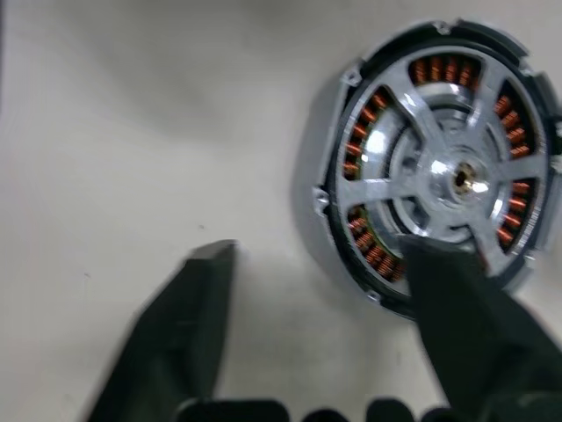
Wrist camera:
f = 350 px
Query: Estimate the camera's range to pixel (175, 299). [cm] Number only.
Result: 7.5
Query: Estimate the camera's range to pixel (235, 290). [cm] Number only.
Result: 11.0
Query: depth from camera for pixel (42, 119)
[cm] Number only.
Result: 9.3
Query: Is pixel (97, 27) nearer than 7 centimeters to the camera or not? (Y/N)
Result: N
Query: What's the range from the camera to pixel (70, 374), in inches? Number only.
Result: 4.0
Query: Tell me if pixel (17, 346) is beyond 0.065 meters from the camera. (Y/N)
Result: Y
